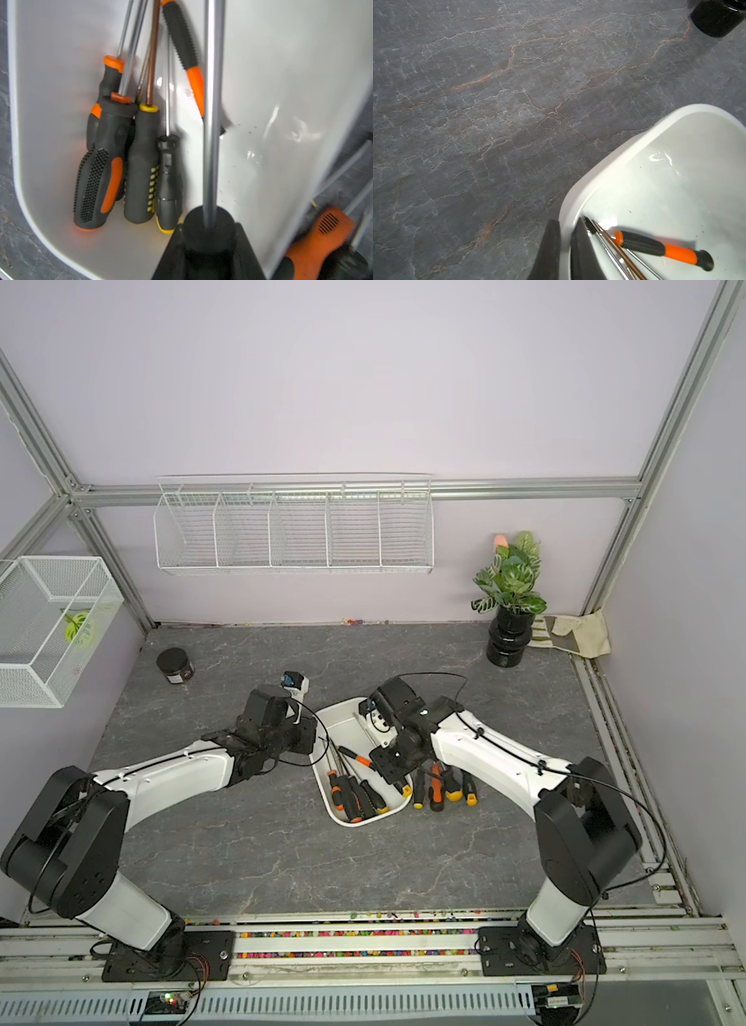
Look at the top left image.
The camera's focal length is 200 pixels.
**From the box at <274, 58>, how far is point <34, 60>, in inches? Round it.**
6 inches

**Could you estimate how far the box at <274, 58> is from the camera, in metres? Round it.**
0.12 metres

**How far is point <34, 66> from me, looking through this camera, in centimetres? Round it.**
12 centimetres

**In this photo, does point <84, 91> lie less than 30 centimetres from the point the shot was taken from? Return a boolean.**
true

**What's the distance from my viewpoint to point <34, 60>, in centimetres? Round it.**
12 centimetres

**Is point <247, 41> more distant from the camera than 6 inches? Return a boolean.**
false

